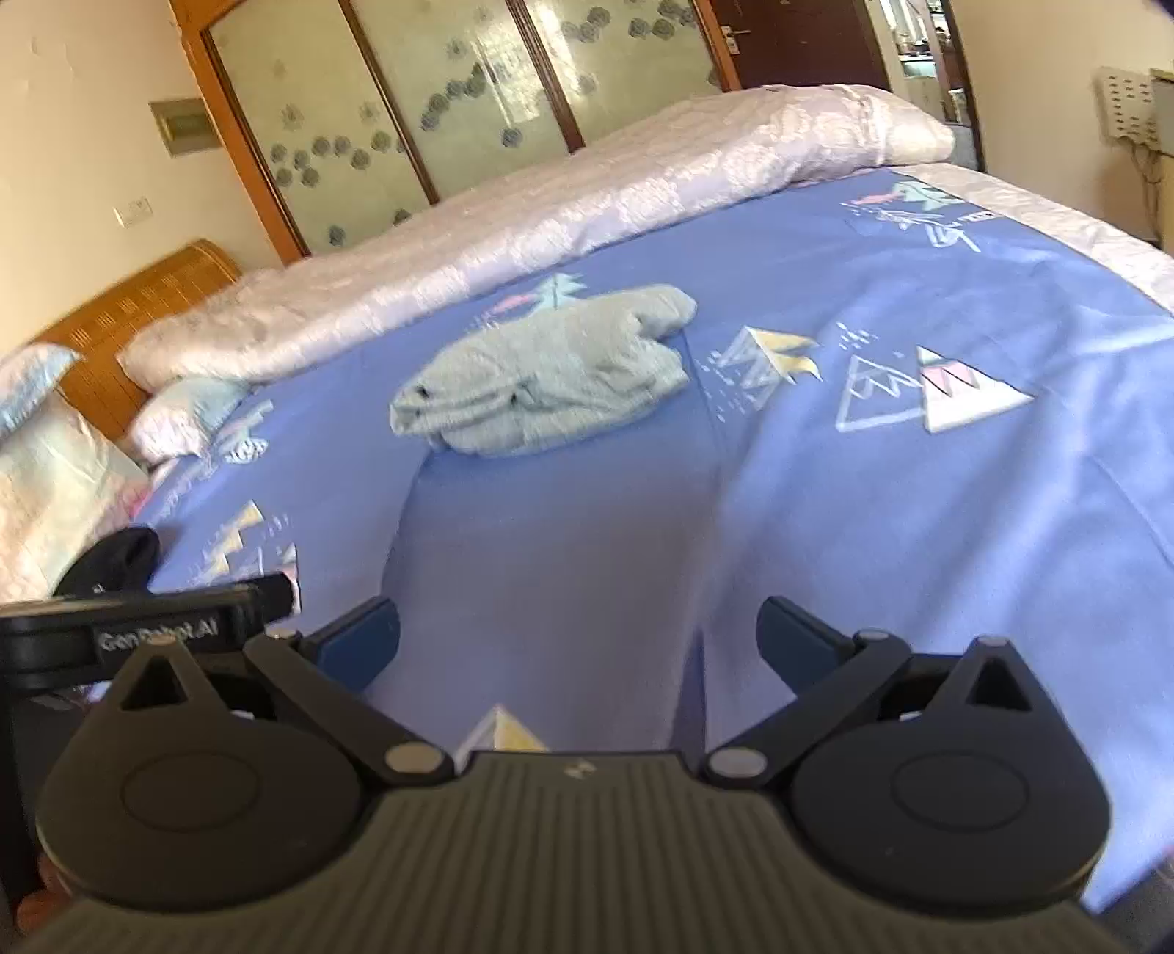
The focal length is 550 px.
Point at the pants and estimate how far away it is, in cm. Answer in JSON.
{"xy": [548, 386], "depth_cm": 41.7}
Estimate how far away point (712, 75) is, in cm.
170.4
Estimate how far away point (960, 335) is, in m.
0.336
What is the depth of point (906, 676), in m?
0.074
